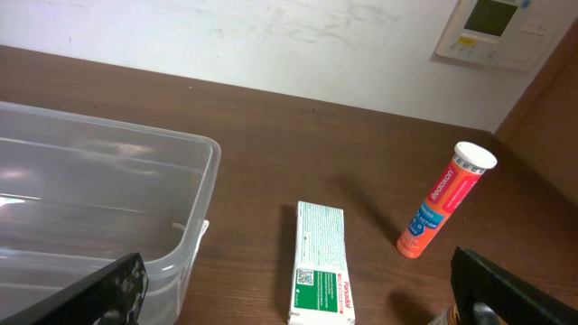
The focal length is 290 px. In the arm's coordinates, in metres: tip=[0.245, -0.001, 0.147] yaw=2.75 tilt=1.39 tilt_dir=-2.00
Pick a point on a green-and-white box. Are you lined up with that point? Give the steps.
Green-and-white box: at (321, 301)
Spot straight below the gripper: below the image
Error right in the image ≈ 0.055 m
Error up in the image ≈ 0.067 m
Image right, in the arm's axes = (cos(yaw), sin(yaw)) = (cos(2.75), sin(2.75)) = (-0.924, 0.382)
Image up, in the arm's axes = (-sin(yaw), cos(yaw)) = (-0.382, -0.924)
Move = error right × image right + error up × image up = 0.055 × (-0.924, 0.382) + 0.067 × (-0.382, -0.924) = (-0.076, -0.041) m
Target = tip + move = (0.245, -0.001) + (-0.076, -0.041) = (0.169, -0.042) m
Distance to move = √((-0.076)² + (-0.041)²) = 0.086 m
Lined up (within 0.02 m)? 0.086 ≥ 0.02, so no
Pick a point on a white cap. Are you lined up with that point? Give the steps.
White cap: at (470, 152)
Spot straight below the gripper: below the image
Error right in the image ≈ 0.166 m
Error up in the image ≈ 0.154 m
Image right, in the arm's axes = (cos(yaw), sin(yaw)) = (cos(2.75), sin(2.75)) = (-0.924, 0.382)
Image up, in the arm's axes = (-sin(yaw), cos(yaw)) = (-0.382, -0.924)
Move = error right × image right + error up × image up = 0.166 × (-0.924, 0.382) + 0.154 × (-0.382, -0.924) = (-0.212, -0.079) m
Target = tip + move = (0.245, -0.001) + (-0.212, -0.079) = (0.033, -0.080) m
Distance to move = √((-0.212)² + (-0.079)²) = 0.226 m
Lined up (within 0.02 m)? 0.226 ≥ 0.02, so no
